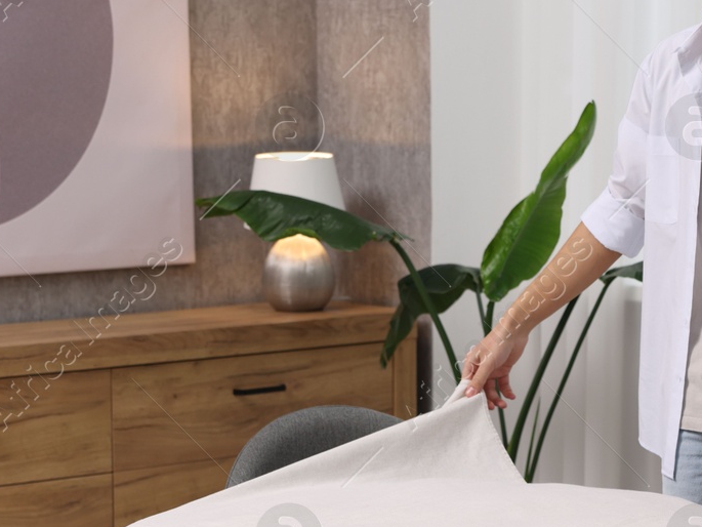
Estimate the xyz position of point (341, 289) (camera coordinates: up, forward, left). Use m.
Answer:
(-0.08, 4.83, 0.03)

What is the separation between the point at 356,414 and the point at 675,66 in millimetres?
893

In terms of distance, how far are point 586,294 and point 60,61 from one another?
1550 millimetres

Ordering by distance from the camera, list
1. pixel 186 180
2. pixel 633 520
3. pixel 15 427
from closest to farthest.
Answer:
pixel 633 520 → pixel 15 427 → pixel 186 180

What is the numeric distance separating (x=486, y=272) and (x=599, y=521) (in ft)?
5.10

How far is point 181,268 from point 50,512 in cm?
101

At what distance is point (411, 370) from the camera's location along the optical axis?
14.4ft

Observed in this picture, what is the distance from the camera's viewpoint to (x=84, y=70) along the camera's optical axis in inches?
174

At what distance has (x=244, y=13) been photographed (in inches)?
188

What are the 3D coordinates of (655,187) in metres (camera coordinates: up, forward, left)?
(0.13, 2.71, -0.53)

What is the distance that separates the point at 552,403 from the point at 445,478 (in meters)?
1.40

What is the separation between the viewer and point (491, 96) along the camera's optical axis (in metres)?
4.46

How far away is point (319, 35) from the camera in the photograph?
4.90 metres

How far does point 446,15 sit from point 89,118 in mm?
1020

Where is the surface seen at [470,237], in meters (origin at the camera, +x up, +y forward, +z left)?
(0.07, 4.50, -0.34)

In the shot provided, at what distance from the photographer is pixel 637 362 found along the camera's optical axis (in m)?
4.18

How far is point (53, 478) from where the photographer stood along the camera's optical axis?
3880 millimetres

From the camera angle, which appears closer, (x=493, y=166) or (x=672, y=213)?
(x=672, y=213)

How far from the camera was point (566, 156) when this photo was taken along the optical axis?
12.5 ft

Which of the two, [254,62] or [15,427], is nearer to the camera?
[15,427]

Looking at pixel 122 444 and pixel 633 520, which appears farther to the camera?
pixel 122 444

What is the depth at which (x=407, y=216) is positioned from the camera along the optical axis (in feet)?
15.0

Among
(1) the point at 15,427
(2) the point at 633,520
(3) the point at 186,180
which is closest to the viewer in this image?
(2) the point at 633,520
